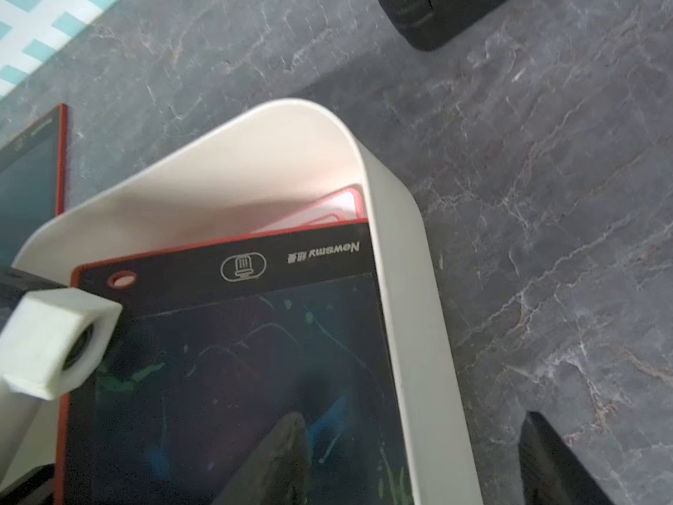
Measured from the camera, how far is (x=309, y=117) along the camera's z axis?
17.5cm

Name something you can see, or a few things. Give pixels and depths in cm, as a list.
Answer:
- dark screen (237, 366): 18.4 cm

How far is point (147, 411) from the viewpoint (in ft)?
0.60

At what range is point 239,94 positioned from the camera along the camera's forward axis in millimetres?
313

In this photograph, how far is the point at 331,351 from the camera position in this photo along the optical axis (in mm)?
181

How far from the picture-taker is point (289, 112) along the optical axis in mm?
176

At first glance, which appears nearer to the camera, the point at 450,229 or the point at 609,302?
the point at 609,302

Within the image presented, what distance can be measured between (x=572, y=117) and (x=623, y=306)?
0.09 meters

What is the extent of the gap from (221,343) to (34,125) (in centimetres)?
43.0

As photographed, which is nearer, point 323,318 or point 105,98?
point 323,318

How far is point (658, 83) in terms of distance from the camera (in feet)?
0.49

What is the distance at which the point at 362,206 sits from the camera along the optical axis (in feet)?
0.73

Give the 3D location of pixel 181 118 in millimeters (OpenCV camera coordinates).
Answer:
(-122, -104, 348)

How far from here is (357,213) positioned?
0.732 feet

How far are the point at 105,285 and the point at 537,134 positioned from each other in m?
0.21

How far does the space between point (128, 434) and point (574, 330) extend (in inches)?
7.41

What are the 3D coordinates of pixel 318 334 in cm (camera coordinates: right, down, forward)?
(-0.6, 3.3, 18.4)

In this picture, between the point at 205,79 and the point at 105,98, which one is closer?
the point at 205,79
